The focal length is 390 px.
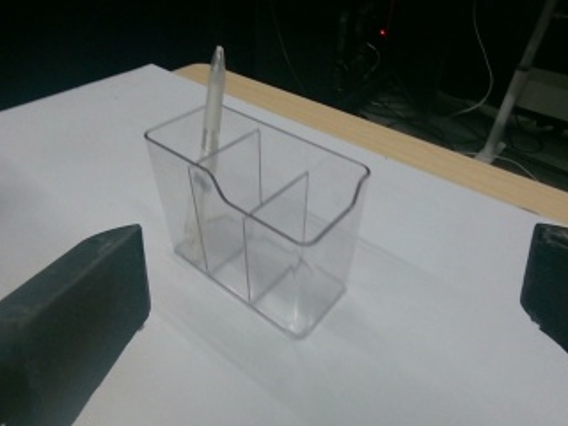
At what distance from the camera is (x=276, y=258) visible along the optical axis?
205 mm

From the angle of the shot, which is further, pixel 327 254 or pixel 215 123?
pixel 215 123

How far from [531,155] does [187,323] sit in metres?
1.76

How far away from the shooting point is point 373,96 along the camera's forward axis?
76.61 inches

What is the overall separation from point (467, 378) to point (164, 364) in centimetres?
18.3

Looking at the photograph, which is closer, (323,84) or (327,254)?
(327,254)

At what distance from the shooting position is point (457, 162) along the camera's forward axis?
428 mm

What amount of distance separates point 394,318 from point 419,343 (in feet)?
0.07

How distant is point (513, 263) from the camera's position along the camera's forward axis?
297 millimetres

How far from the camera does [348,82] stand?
5.940 ft

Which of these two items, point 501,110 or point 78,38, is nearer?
point 78,38

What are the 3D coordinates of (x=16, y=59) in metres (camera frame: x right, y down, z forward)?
(-0.529, -0.305, 0.777)

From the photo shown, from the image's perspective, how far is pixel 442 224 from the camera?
0.33 meters

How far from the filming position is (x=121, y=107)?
0.47 metres

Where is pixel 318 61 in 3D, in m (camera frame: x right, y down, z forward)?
(0.142, -0.617, 1.559)

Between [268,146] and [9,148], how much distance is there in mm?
312

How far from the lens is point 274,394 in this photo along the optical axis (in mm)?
219

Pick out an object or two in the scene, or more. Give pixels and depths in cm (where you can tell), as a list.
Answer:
- pen (210, 107): 25.7 cm
- organizer (267, 220)
